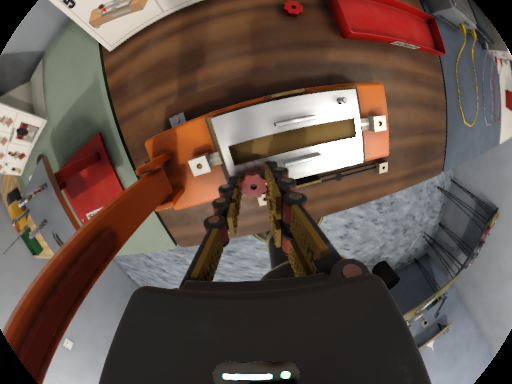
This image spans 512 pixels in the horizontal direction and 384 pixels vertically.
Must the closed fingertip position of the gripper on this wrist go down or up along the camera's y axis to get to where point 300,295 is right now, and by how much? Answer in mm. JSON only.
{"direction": "down", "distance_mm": 32}

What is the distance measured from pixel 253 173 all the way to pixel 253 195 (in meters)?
0.022

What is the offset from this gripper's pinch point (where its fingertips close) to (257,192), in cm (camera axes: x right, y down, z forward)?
(0.4, 0.2, 0.6)

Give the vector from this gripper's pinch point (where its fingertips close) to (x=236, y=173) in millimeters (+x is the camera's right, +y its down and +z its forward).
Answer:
(-18, -18, 15)

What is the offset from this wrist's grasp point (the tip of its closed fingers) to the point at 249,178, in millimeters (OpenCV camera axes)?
(-4, -11, -1)

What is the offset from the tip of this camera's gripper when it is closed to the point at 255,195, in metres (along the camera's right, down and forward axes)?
(0.002, 0.005, 0.007)

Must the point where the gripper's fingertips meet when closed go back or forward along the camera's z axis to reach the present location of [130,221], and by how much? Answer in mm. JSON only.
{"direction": "back", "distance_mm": 56}

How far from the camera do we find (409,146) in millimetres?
235

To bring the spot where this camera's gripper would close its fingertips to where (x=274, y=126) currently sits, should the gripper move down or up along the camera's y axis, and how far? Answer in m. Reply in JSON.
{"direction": "up", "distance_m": 0.062}

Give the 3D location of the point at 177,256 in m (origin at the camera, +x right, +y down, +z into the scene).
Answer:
(-0.685, 0.563, 1.350)

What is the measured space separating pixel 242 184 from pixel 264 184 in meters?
0.022

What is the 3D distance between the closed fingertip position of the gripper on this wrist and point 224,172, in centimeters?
4.3

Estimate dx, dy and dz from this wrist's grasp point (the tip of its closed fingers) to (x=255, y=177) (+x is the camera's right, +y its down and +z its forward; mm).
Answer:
(2, -12, -1)

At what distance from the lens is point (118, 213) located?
0.103 metres

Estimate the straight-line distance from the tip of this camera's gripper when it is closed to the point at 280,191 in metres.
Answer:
0.055

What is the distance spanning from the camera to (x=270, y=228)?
0.300 metres

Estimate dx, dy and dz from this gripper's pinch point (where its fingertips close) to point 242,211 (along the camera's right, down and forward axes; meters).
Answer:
(-0.020, 0.034, 0.114)

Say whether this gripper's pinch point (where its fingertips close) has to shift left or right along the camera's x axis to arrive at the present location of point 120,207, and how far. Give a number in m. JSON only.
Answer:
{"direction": "left", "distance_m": 0.101}

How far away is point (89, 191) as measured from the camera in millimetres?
248

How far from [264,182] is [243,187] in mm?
21
